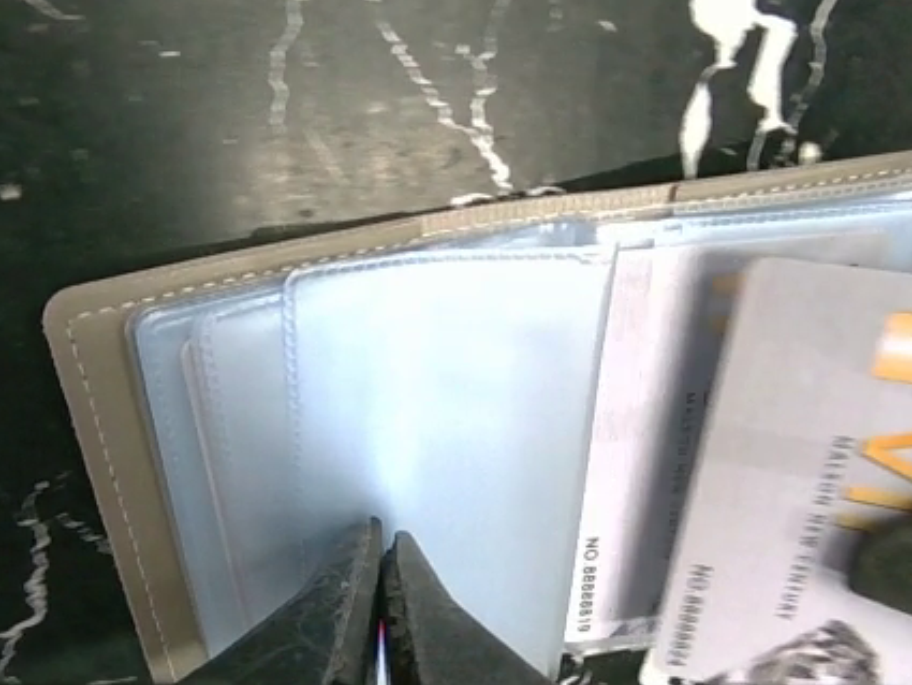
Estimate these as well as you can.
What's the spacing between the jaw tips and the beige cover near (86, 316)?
6.2 cm.
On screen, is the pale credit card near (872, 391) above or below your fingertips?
Above.
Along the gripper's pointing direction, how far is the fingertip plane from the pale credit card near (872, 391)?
1.1 cm.
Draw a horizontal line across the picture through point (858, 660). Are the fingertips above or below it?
Above.
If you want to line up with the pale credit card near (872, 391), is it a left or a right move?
Right.
